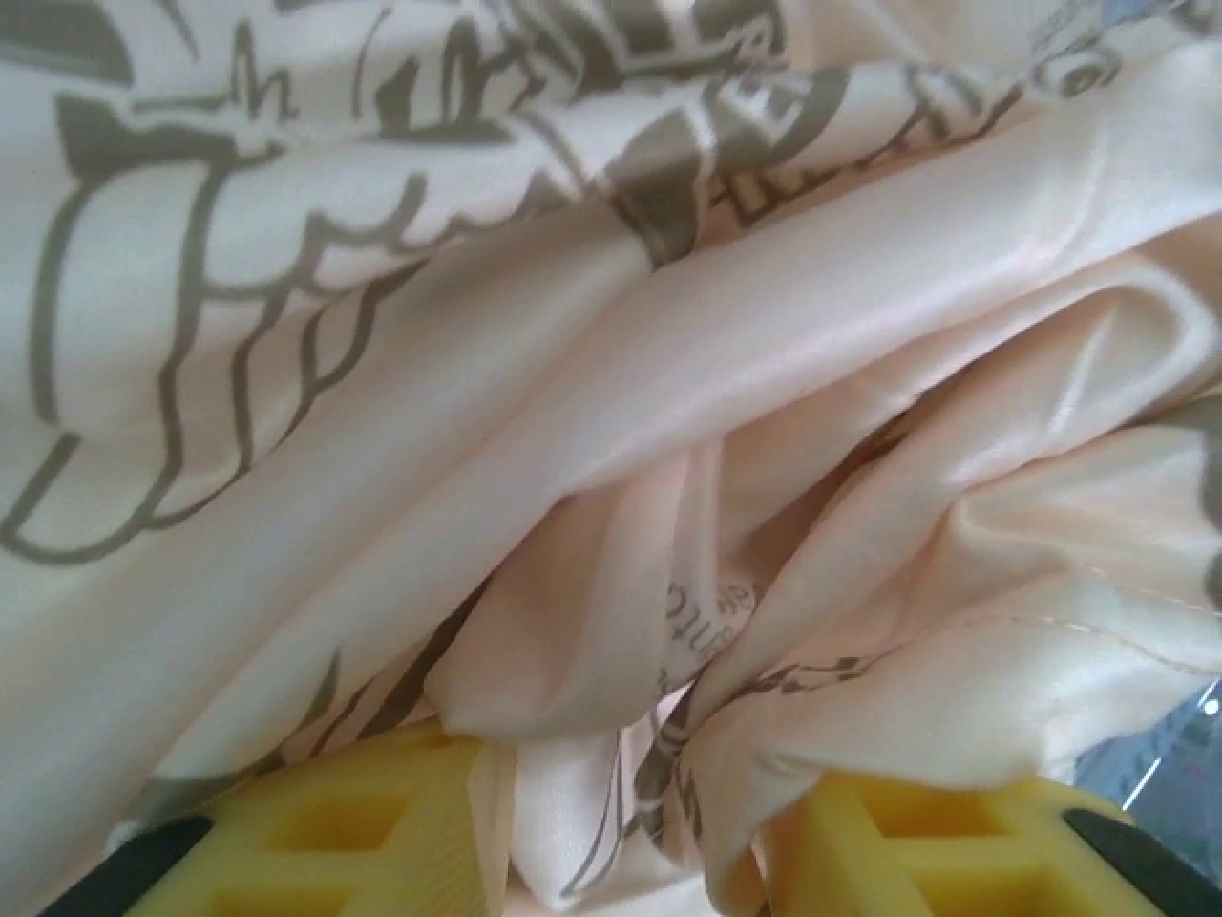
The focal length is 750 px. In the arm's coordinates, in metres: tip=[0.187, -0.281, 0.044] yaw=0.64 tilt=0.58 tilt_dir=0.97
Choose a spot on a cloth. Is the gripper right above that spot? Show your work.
Cloth: pixel (690, 400)
Spot straight below the gripper: (630, 741)
Gap right in the picture ≈ -0.002 m
Gap up in the picture ≈ 0.045 m
Picture right, in the arm's axes = (cos(yaw), sin(yaw)) = (cos(0.64), sin(0.64)) = (0.802, 0.597)
Picture up, in the arm's axes = (-sin(yaw), cos(yaw)) = (-0.597, 0.802)
Move = gap right · picture right + gap up · picture up = -0.002 · (0.802, 0.597) + 0.045 · (-0.597, 0.802) = (-0.028, 0.035) m
Target = tip + move = (0.187, -0.281) + (-0.028, 0.035) = (0.159, -0.246) m
Distance to move = √((-0.028)² + 0.035²) = 0.045 m
Lined up (within 0.02 m)? 0.045 ≥ 0.02, so no
